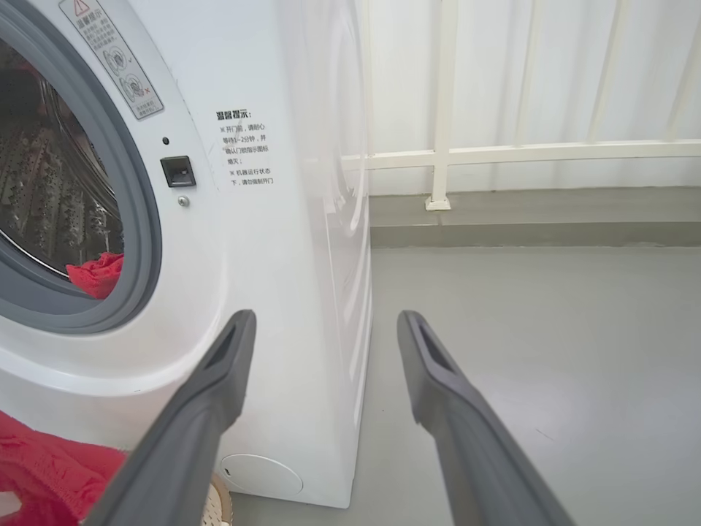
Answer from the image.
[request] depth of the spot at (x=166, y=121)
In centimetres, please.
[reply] Approx. 24.4 cm.
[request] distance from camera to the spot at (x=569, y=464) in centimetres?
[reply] Approx. 52.8 cm.
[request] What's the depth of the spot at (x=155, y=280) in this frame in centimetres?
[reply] Approx. 31.9 cm.
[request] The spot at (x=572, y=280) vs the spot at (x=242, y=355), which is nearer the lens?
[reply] The spot at (x=242, y=355).
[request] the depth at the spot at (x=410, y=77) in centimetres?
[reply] Approx. 110.4 cm.
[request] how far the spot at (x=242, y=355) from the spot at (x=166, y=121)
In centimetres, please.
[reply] Approx. 22.3 cm.
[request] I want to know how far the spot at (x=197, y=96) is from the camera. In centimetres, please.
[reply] Approx. 21.5 cm.
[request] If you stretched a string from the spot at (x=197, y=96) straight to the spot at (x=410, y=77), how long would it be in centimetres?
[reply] Approx. 102.5 cm.
